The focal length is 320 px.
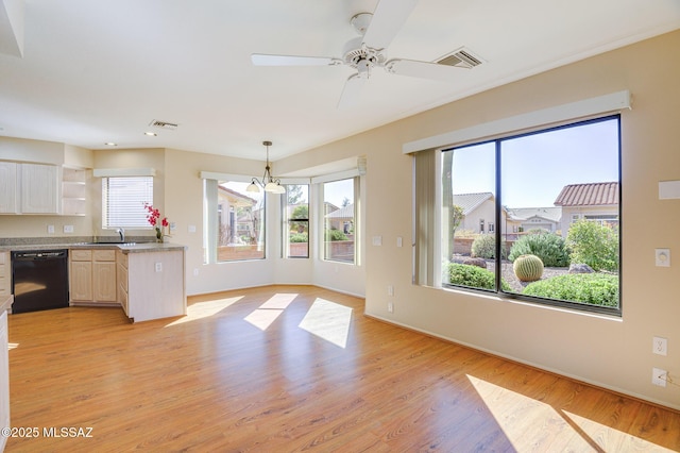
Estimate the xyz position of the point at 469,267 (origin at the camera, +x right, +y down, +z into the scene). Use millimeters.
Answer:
(1422, 450, 3543)

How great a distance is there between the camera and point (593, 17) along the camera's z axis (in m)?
2.14

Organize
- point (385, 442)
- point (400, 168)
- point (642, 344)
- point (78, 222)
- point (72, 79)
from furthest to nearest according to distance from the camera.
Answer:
point (78, 222)
point (400, 168)
point (72, 79)
point (642, 344)
point (385, 442)

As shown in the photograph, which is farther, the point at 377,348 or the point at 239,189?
the point at 239,189

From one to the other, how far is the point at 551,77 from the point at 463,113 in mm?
817

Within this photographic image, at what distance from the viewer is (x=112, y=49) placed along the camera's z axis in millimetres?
2469

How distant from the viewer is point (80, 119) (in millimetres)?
4117

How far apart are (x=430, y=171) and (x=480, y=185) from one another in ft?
1.91

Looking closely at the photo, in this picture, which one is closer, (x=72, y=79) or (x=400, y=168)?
(x=72, y=79)

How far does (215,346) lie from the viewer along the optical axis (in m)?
3.42

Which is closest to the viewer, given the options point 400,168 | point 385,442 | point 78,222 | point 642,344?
point 385,442

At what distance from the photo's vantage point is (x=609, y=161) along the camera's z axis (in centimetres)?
259

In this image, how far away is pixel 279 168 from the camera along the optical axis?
651 centimetres

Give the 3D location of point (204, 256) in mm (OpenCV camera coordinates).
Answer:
(-2508, 561, 5957)

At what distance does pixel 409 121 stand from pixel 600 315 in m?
2.72

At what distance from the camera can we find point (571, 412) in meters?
2.23

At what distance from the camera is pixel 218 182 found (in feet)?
20.1

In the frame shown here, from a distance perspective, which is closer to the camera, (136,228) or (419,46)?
(419,46)

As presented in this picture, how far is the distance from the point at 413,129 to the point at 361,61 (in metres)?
1.96

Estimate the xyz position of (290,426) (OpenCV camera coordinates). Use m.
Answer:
(-0.32, 1.30, 2.08)

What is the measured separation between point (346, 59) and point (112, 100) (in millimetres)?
2894

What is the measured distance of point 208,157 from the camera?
604cm

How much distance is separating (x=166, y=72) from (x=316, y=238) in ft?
14.0
